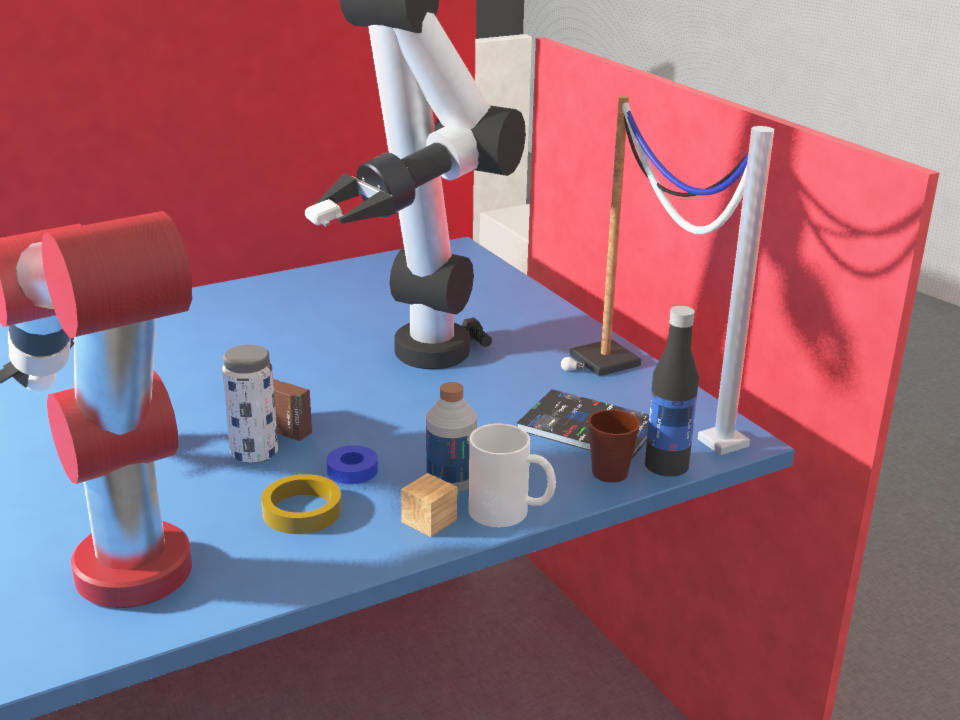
The bolt at (477,331) has a depth from the camera of 1.9 m.
Seen from the camera, the cube at (429,504) lies at a depth of 1.4 m.
The distance from the mug at (503,475) to the bolt at (477,331) is 0.5 m.
Of the mug at (503,475) and the spot at (528,338), the one with the larger depth is the spot at (528,338).
The spot at (577,551) is farther from the camera than the spot at (639,439) by 0.9 m.
The bottle at (450,436) is at a depth of 1.5 m.
Going straight from the spot at (474,452) to the spot at (633,573) covers 1.1 m.
Between the spot at (474,452) and the spot at (721,166), the lens is nearest to the spot at (474,452).
